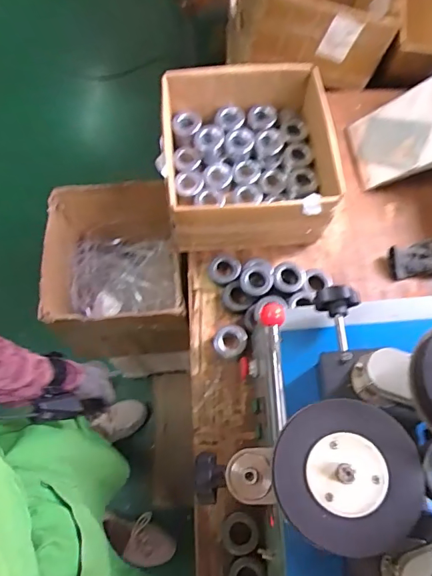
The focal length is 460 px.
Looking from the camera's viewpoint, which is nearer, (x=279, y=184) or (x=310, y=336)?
(x=310, y=336)

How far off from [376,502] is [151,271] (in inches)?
34.29

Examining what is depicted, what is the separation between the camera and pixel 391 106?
1.014m

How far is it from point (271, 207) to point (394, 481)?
1.712 ft

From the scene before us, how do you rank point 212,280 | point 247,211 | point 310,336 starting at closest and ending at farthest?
point 310,336
point 247,211
point 212,280

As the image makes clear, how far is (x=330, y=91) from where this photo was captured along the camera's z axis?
3.670 ft

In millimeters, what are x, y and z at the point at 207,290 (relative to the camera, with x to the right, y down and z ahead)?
(-18, 5, 930)

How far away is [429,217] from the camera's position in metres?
1.053

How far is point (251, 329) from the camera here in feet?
2.867

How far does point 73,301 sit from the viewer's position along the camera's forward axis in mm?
1093

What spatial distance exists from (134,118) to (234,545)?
190.4 centimetres

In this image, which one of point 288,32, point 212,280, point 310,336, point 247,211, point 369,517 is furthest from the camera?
point 288,32

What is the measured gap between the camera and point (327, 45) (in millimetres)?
1031

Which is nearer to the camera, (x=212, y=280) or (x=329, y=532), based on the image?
(x=329, y=532)

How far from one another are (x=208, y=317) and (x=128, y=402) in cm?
62.0

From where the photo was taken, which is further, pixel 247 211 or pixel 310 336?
pixel 247 211

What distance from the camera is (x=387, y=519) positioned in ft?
1.307

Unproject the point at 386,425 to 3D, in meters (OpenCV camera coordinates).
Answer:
(0.159, 0.128, 0.426)

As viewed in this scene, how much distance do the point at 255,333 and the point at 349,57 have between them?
700 millimetres

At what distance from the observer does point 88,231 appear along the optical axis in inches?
45.67

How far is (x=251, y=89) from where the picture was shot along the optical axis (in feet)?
3.181

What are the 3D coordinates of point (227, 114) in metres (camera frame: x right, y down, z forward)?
(0.024, -0.378, 0.993)

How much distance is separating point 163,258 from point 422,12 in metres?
1.000
